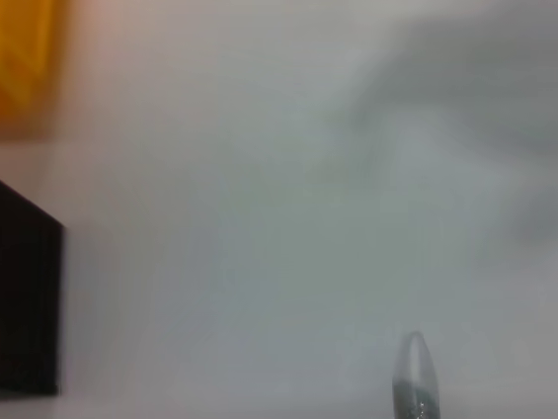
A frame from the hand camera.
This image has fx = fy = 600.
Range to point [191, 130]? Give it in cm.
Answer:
Point [191, 130] sits about 28.1 cm away.
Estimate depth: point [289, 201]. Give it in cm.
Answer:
It's roughly 26.4 cm from the lens.
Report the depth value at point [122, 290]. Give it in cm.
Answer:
26.0 cm, roughly.
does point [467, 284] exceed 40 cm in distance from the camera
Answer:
No
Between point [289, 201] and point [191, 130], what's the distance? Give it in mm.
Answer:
About 59 mm.
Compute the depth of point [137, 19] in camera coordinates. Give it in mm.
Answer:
That's 307 mm.
